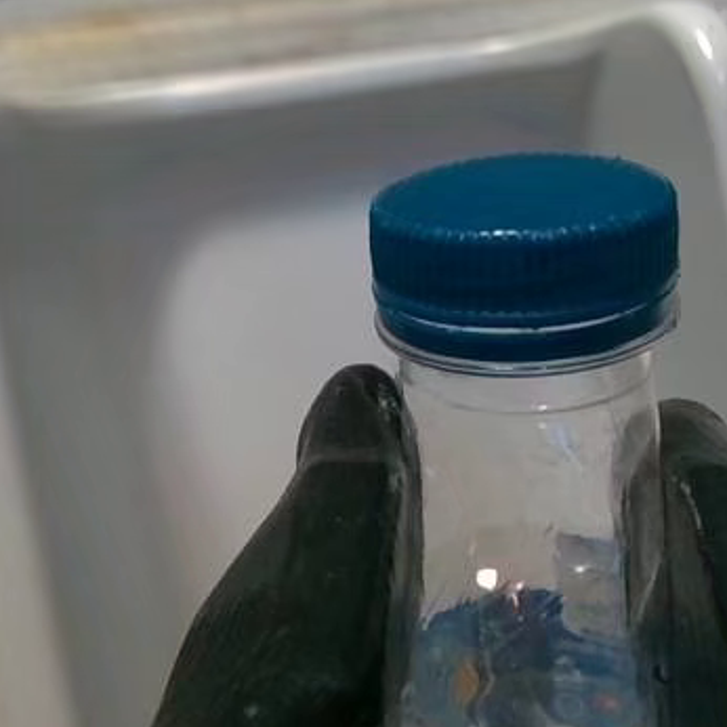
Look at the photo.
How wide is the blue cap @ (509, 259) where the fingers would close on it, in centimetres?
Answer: 2.7
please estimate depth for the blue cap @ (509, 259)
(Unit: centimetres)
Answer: 6.8
